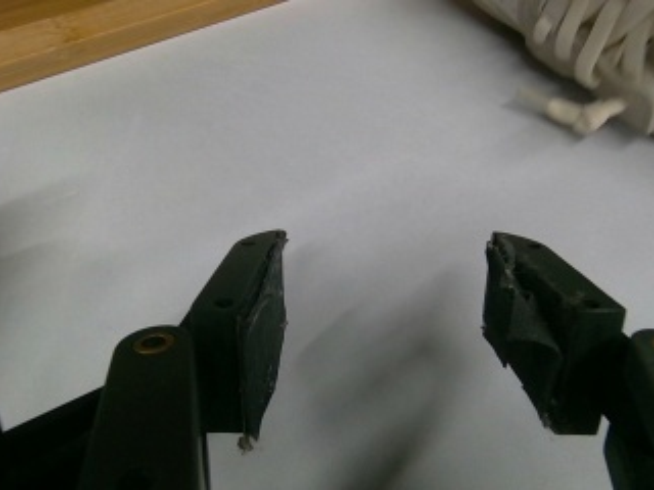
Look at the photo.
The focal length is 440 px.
Prompt: Next, the distance between point column 452, row 399 and point column 411, row 299. I need it in m. Leave out the unit.
Response: 0.029

Prompt: what depth is point column 11, row 117 at
I need it in m. Leave out the unit.
Response: 0.157

Prompt: How far into the scene is point column 540, row 272, counting from the camera (m)? Leave out the unit.
Response: 0.078

